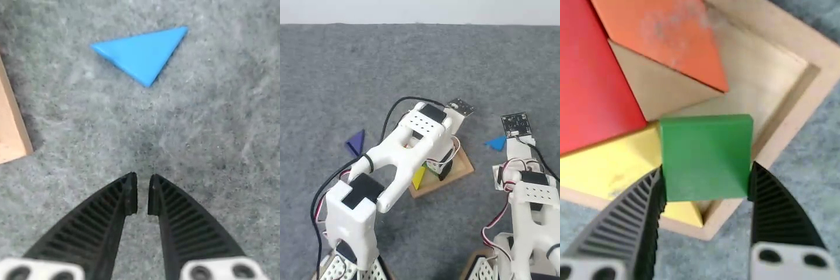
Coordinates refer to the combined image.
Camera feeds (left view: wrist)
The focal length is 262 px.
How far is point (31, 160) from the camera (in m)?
0.134
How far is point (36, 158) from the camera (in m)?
0.135
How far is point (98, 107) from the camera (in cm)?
13.6
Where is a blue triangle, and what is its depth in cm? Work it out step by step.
Location: (141, 52)
Endpoints: (138, 35), (148, 86)
Apparent size = √((148 - 138)² + (86 - 35)²) = 52 px
Actual size ≈ 2.5 cm
Depth = focal length × actual size / apparent size = 262 × 2.5 / 52 = 12.6 cm
